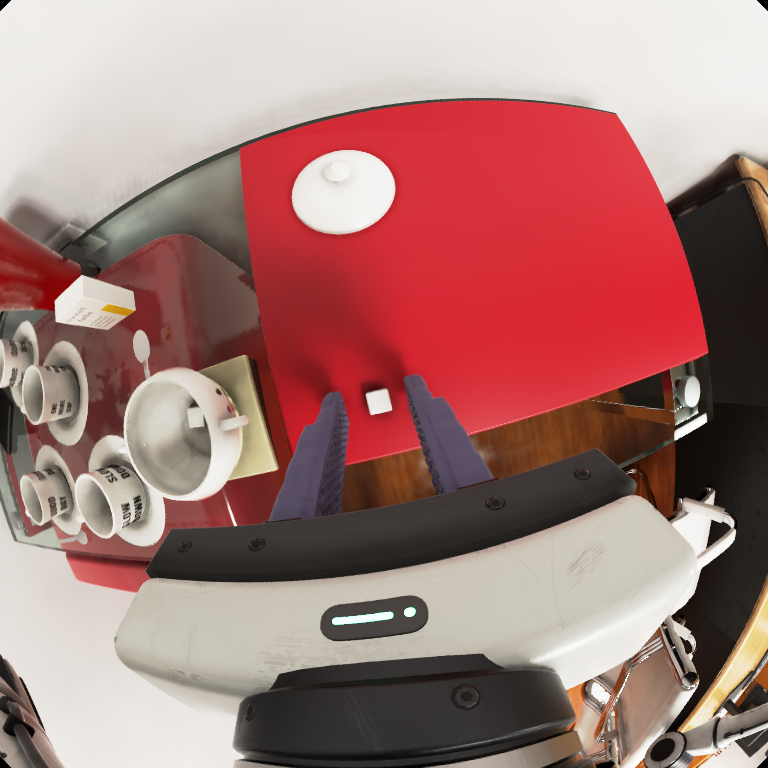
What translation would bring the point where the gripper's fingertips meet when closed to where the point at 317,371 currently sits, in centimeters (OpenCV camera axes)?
(-4.3, -2.0, 2.1)

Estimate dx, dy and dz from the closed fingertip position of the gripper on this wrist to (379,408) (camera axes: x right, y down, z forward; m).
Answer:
(0.002, 0.006, 0.009)

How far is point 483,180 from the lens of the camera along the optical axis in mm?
223

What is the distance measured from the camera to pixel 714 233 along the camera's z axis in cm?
41.5

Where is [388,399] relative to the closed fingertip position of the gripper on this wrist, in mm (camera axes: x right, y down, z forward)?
(8, 0, 8)

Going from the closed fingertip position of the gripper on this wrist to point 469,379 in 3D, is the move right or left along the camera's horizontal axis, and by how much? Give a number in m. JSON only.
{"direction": "right", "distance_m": 0.067}

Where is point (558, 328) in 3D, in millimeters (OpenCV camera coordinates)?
(137, -43, 225)

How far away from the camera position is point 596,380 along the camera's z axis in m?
0.225

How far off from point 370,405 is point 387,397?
13mm

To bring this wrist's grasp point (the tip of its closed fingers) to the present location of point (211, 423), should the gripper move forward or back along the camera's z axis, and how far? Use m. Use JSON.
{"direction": "back", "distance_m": 0.041}

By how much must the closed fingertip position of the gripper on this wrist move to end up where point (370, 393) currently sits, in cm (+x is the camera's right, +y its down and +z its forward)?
(-0.4, -0.4, 0.9)

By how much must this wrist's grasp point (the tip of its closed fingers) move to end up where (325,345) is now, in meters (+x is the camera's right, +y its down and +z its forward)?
(-0.037, -0.038, 0.020)

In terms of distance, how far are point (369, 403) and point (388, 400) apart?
13mm

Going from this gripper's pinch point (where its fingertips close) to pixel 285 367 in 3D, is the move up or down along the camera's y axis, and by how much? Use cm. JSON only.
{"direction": "up", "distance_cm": 2.3}

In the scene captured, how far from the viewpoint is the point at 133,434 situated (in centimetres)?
18.0

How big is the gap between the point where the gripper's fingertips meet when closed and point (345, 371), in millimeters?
36

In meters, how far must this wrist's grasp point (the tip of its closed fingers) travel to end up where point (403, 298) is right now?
0.077

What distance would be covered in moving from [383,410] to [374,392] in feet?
0.044

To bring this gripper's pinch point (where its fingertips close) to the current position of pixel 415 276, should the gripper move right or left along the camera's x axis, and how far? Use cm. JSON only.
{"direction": "right", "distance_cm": 2.8}

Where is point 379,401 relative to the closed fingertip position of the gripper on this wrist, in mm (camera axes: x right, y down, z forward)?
(2, 1, 8)
